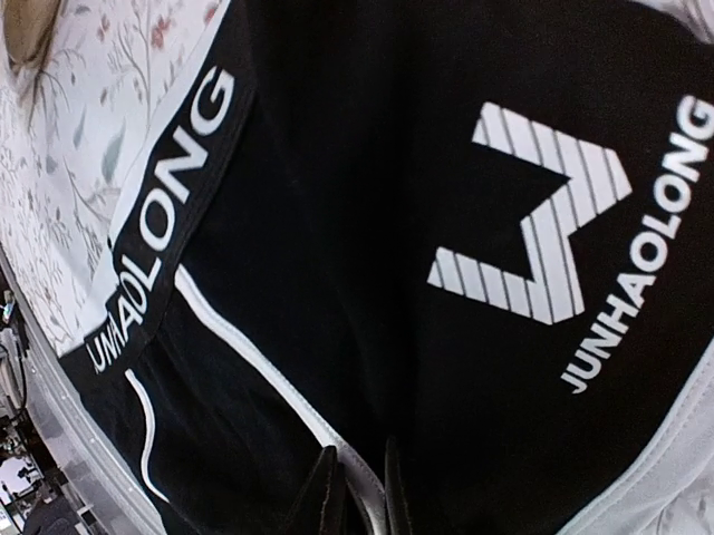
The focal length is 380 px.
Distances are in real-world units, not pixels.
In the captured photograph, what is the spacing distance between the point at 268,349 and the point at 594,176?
0.09 m

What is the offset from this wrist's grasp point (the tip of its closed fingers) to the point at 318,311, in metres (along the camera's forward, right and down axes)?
(0.002, -0.012, -0.041)

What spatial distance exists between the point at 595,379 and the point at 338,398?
0.06m

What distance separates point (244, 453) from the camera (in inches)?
4.99

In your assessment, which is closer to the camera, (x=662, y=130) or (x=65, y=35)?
(x=662, y=130)

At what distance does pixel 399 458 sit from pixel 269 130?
85 millimetres

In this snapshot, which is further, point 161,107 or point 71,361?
point 71,361

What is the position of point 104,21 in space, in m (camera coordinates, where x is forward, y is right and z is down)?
(0.123, -0.118, -0.113)

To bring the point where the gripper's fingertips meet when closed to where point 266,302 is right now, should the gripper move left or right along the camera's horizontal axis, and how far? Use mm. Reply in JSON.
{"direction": "left", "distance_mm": 27}

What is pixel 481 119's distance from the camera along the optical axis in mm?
65

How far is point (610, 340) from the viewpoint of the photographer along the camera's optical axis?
6.3 centimetres

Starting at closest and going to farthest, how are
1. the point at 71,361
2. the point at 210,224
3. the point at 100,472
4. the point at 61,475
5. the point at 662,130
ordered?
the point at 662,130 < the point at 210,224 < the point at 71,361 < the point at 100,472 < the point at 61,475

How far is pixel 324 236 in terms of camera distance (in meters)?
0.09

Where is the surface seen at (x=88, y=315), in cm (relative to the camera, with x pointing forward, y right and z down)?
(18.4, -15.9, 3.0)

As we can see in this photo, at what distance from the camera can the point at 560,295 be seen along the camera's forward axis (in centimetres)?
6.5

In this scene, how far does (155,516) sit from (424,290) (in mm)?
317

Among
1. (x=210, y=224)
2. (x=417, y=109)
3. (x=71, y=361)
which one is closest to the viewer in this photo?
(x=417, y=109)

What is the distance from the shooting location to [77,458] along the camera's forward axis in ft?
1.19

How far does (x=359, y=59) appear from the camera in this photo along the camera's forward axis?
0.07 meters

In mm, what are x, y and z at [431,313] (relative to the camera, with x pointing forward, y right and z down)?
(80, 15, 10)

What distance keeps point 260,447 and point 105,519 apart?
0.62 meters

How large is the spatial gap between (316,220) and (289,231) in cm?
1.0

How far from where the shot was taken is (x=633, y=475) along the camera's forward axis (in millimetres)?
66

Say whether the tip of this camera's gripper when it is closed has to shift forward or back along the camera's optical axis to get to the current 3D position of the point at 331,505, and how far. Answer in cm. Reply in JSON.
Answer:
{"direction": "back", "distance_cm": 2.8}

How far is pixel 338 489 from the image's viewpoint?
0.07 meters

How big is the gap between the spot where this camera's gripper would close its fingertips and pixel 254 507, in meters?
0.08

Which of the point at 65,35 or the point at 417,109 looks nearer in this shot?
the point at 417,109
